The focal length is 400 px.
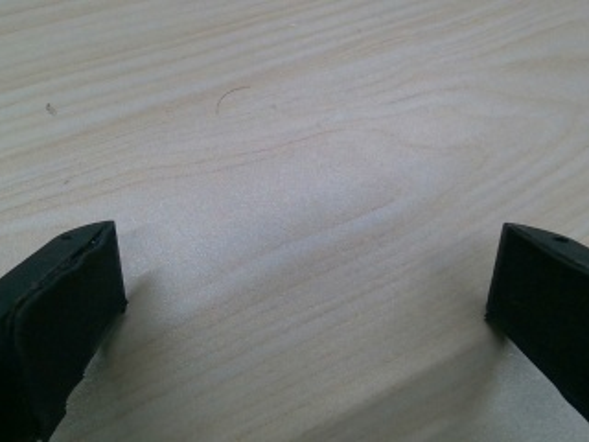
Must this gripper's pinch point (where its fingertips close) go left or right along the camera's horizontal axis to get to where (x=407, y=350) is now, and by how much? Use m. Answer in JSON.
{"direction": "right", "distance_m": 0.023}

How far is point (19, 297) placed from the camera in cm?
5.9

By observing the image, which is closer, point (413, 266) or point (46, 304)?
point (46, 304)

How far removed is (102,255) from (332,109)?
82 millimetres

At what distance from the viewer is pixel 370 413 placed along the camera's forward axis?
89 millimetres

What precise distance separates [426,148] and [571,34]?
0.262 feet

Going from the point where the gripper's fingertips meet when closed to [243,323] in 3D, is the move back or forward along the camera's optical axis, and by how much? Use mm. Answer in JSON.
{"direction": "back", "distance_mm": 17}

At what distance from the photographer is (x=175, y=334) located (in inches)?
3.71

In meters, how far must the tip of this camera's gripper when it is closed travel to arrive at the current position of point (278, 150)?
0.030

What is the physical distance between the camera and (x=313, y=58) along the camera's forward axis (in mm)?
137

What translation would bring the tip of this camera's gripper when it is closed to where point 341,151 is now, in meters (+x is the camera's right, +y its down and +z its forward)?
(0.011, -0.028, 0.006)

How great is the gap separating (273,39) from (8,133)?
0.092 meters

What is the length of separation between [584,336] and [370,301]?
0.044 m

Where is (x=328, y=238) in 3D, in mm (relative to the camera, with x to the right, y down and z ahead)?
(9, 5, 107)

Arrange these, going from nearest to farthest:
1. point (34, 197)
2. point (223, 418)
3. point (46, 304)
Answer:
point (46, 304) → point (223, 418) → point (34, 197)

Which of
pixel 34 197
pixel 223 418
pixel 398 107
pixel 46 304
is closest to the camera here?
pixel 46 304

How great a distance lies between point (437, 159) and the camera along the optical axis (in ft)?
0.397

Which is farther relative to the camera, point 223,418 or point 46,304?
point 223,418

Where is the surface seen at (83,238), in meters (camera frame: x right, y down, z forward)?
(-0.042, 0.004, 0.078)

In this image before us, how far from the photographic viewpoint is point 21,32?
0.450 feet

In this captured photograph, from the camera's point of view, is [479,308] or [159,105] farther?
[159,105]

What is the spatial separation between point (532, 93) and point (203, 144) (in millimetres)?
109

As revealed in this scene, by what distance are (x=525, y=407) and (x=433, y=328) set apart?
0.025 metres

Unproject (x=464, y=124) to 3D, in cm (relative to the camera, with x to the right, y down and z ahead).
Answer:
(5.3, -3.0, 12.7)

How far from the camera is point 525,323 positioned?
78mm

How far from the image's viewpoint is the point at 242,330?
0.313 ft

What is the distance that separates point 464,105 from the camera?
131 mm
